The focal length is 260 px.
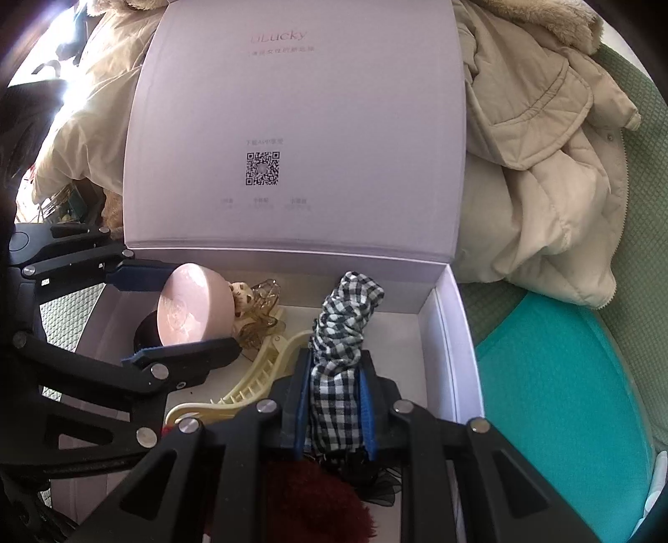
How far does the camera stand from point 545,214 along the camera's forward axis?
13.9 centimetres

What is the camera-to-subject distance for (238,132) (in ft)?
0.392

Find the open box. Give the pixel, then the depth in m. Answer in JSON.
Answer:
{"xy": [453, 334], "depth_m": 0.127}

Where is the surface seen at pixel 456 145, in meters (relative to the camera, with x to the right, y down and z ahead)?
(0.069, -0.079, 0.116)

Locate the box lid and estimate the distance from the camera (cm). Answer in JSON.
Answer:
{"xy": [292, 105], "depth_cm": 11.3}

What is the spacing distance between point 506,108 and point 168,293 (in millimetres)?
287

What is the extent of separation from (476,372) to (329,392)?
6.8 cm

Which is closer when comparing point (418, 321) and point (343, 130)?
point (343, 130)

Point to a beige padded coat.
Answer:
[543, 167]

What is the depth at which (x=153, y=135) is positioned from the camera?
0.119m

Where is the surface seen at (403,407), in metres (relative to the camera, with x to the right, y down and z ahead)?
(0.024, 0.040, 0.076)

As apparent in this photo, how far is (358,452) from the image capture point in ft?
0.294

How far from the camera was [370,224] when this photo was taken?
0.136 metres

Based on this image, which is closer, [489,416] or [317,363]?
[317,363]

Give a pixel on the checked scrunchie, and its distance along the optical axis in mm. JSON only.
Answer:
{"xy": [342, 334], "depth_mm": 106}

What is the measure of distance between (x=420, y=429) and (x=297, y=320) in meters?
0.120

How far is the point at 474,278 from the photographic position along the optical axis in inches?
7.30

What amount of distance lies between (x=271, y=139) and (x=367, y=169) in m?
0.055

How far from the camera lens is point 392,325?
0.175 meters

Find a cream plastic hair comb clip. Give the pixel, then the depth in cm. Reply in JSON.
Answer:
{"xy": [259, 376], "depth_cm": 12.7}

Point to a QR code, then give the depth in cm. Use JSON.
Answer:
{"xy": [262, 168], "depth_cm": 12.7}

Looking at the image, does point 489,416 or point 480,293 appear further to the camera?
point 480,293

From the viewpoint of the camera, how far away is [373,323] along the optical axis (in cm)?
17.6
